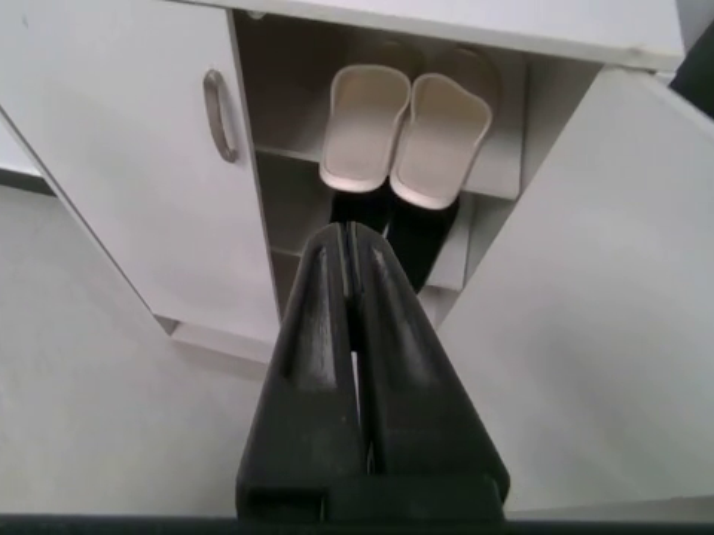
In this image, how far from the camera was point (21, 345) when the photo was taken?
3.616 feet

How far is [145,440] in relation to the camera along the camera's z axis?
1.04m

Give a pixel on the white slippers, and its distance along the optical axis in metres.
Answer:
(411, 127), 0.588 metres

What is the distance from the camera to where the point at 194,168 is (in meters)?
0.52

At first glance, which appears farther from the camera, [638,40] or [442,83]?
[442,83]

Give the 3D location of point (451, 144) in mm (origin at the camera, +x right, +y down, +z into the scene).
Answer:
(108, -143, 578)

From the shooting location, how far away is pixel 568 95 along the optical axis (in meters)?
0.43

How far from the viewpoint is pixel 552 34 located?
1.079ft

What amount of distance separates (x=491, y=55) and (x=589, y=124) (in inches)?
14.33

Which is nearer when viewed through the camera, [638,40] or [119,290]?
[638,40]

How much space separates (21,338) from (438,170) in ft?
3.60

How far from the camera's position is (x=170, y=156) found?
0.50m

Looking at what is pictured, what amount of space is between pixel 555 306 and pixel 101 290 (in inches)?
42.17

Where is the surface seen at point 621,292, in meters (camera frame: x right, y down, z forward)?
(0.219, 0.020, 0.427)

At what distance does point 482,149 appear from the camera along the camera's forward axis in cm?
60.6

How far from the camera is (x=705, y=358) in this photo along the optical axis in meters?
0.39

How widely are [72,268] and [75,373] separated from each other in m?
0.28

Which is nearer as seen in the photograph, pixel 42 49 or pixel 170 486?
pixel 42 49
